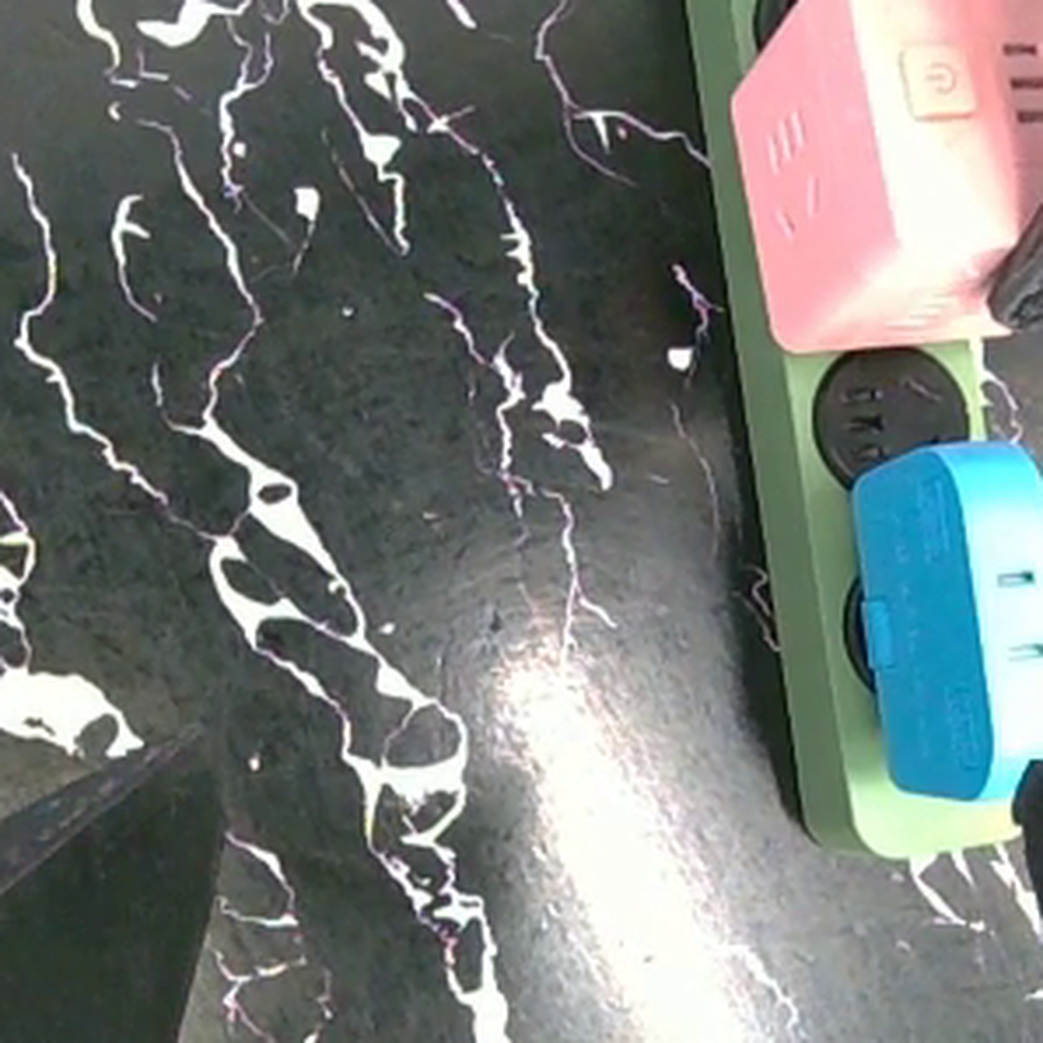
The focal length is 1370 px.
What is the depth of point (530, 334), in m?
0.311
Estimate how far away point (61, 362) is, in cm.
28.5
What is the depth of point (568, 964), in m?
0.297
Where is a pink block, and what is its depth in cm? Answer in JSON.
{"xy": [911, 110], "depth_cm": 23.2}
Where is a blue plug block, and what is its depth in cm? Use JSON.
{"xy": [967, 635], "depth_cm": 23.7}
